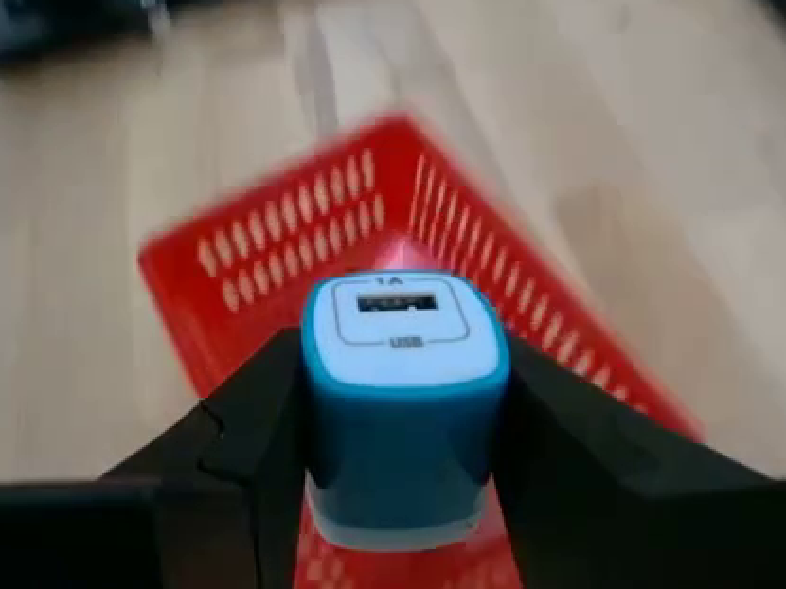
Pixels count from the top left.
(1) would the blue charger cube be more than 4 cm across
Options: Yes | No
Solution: No
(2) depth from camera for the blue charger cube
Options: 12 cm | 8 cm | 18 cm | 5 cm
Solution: 8 cm
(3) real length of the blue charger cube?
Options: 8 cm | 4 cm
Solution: 4 cm
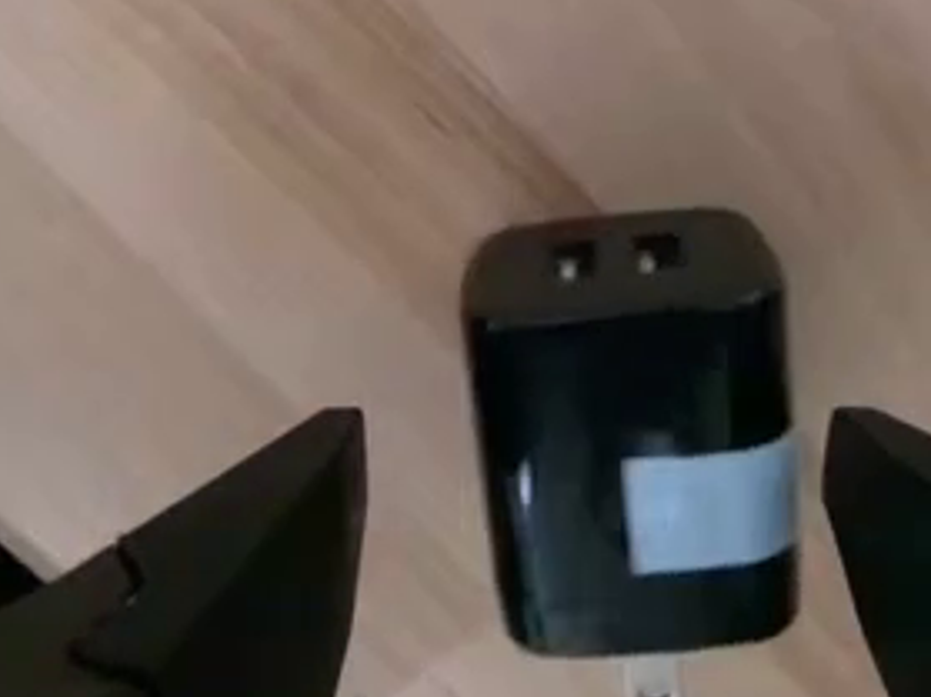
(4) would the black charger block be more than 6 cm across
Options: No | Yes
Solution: No
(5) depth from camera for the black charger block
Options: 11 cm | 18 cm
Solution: 11 cm
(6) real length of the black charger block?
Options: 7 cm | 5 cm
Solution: 5 cm
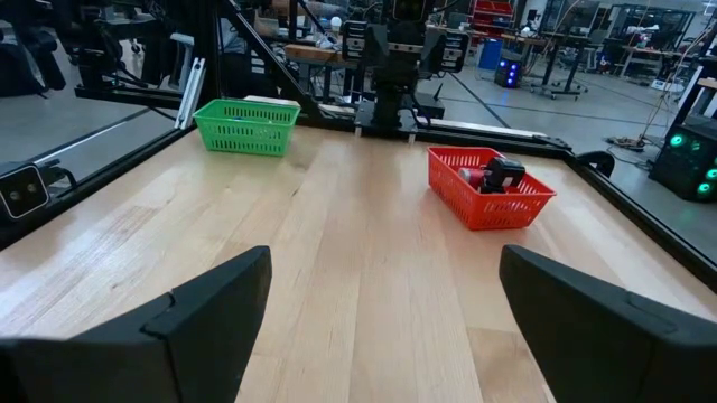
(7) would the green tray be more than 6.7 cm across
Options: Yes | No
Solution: Yes
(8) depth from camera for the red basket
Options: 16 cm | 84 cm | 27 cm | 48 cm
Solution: 48 cm
